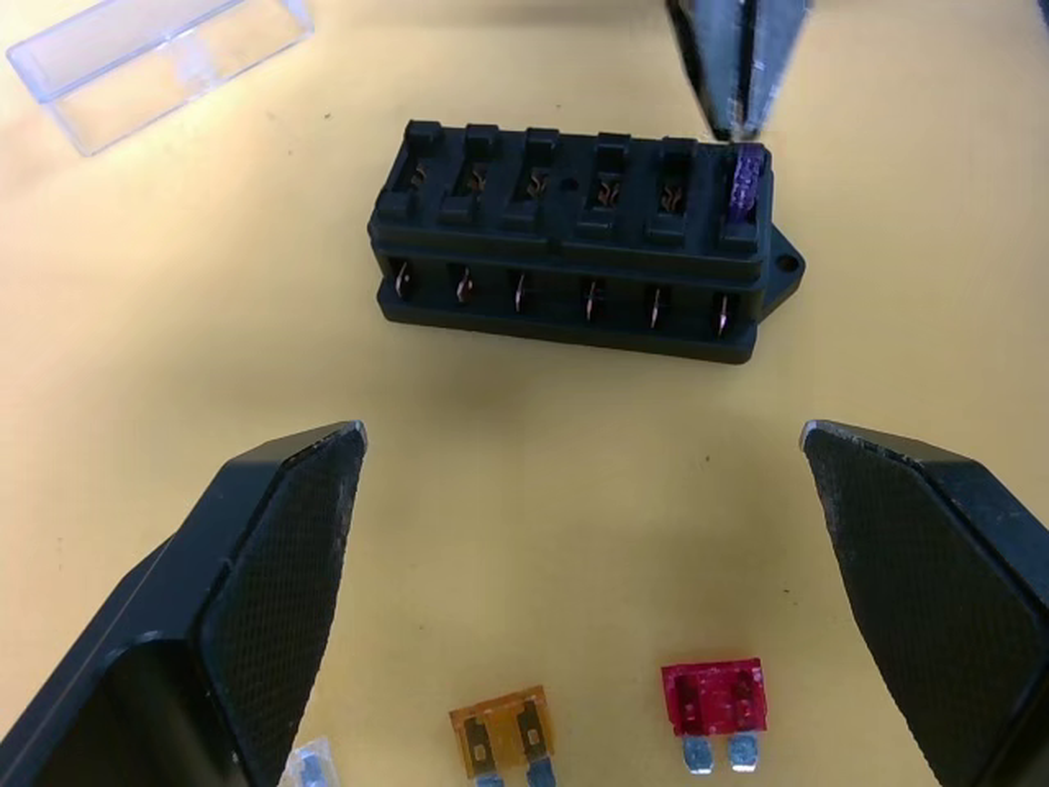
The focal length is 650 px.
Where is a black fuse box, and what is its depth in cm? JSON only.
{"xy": [617, 241], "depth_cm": 13.7}
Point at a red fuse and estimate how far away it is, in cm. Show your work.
Pixel: (715, 697)
Endpoints: (670, 721), (765, 714)
Apparent size = sqrt((765 - 670)**2 + (721 - 714)**2) = 95 px
True size ~ 1.6 cm
Depth = focal length * true size / apparent size = 650 * 1.6 / 95 = 10.9 cm
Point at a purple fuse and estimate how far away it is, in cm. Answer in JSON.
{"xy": [751, 154], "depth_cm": 13.8}
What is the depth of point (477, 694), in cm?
12.2
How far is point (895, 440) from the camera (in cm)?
8.5
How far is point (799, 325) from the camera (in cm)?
15.3
